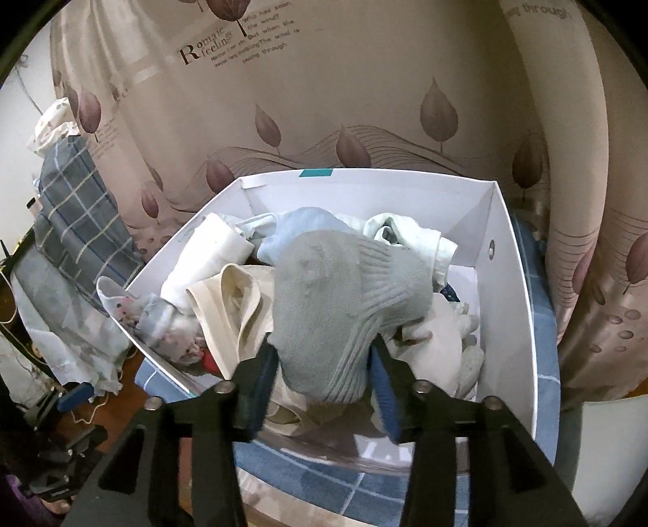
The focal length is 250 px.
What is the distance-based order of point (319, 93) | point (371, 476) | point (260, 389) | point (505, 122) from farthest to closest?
point (319, 93) > point (505, 122) > point (371, 476) > point (260, 389)

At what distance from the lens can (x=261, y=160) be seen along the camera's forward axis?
0.45m

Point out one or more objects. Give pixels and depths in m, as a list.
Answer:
- white box [506,284]: 0.136 m

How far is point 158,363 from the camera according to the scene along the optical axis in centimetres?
12.6

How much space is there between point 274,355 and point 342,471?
0.13 metres

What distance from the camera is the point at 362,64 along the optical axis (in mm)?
232

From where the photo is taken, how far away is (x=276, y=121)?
14.54 inches

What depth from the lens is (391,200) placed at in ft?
0.78

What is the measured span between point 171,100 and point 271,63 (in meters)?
0.24

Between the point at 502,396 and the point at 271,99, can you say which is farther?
the point at 271,99

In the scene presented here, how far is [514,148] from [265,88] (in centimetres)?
39.0

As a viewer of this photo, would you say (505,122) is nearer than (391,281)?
No

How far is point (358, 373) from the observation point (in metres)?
0.10

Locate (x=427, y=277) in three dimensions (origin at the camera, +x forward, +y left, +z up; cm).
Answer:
(12.6, -5.6, -0.1)

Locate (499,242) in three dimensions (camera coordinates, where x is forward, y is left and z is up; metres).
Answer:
(0.161, -0.141, 0.027)

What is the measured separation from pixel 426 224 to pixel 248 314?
0.631 ft

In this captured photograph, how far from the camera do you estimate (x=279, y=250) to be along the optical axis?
0.541 feet

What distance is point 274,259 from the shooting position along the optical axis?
0.553ft
